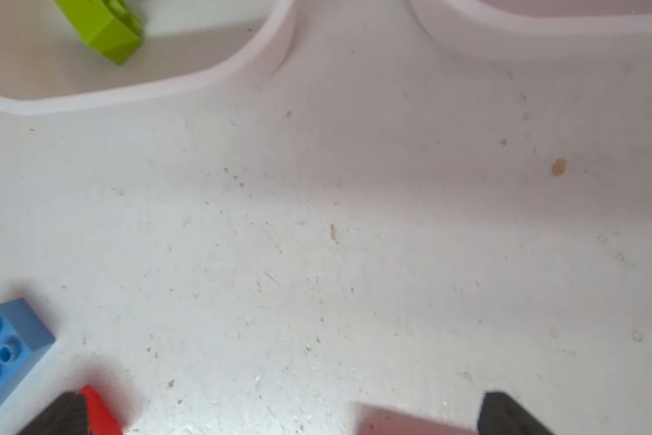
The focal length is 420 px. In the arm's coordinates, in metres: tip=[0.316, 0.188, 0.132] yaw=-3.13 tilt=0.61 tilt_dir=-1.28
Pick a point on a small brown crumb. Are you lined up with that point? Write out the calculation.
Small brown crumb: pixel (558, 168)
Going straight down, the gripper lands at: (320, 309)
Offset right in the image ≈ 0.113 m
Offset up in the image ≈ 0.064 m
Image right, in the arm's axes = (cos(yaw), sin(yaw)) = (cos(-3.13), sin(-3.13)) = (-1.000, -0.012)
Image up, in the arm's axes = (-sin(yaw), cos(yaw)) = (0.012, -1.000)
Move = offset right × image right + offset up × image up = 0.113 × (-1.000, -0.012) + 0.064 × (0.012, -1.000) = (-0.112, -0.065) m
New position = tip + move = (0.316, 0.188) + (-0.112, -0.065) = (0.204, 0.123) m
Length of the move = √((-0.112)² + (-0.065)²) = 0.129 m
Lined up (within 0.02 m)? 0.129 ≥ 0.02, so no
